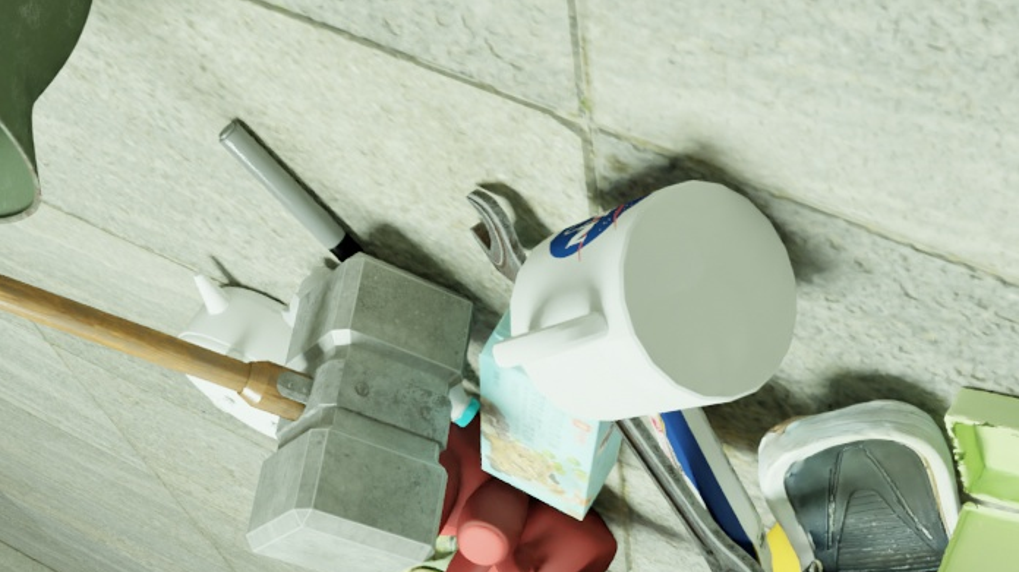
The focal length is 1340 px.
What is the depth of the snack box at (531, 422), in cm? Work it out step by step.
Edges: (478, 357), (603, 485)
Physical size: about 10.5 cm
Size in pixels = sqrt((603 - 478)^2 + (485 - 357)^2) = 179 px
Distance from the camera = focal length * physical size / size in pixels = 1340 * 10.5 / 179 = 78.6 cm
